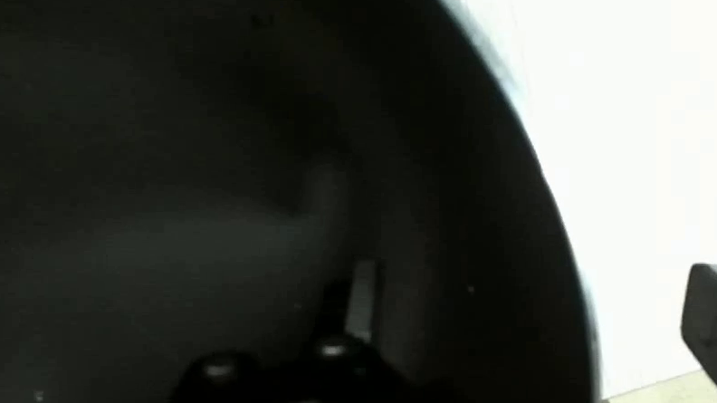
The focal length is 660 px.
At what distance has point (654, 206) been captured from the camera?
0.21m

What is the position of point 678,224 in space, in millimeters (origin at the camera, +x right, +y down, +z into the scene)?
(106, 7, 212)

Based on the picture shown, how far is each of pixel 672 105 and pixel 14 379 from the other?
0.728ft

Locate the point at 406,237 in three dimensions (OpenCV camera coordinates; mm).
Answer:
(13, 10, 186)

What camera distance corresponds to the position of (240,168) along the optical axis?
19.5cm

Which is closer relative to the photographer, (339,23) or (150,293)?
(339,23)

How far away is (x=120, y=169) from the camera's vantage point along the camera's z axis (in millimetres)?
196

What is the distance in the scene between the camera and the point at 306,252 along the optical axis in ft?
0.66

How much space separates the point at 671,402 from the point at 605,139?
4.288ft

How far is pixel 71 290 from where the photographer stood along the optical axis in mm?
207

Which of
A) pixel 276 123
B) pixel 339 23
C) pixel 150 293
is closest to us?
pixel 339 23

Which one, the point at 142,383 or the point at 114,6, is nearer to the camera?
the point at 114,6

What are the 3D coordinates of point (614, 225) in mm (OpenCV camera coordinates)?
(84, 8, 211)

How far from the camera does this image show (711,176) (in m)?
0.21

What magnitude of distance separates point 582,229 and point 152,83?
0.14 metres

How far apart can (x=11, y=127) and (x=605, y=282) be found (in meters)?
0.19

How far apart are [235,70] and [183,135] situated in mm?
25

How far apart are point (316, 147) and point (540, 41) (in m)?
0.07

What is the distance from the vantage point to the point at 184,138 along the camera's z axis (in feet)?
0.63

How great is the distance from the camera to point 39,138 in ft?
0.63

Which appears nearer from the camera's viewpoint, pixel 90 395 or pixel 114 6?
pixel 114 6

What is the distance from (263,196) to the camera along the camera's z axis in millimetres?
197

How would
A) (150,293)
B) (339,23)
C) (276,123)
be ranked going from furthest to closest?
(150,293) > (276,123) > (339,23)
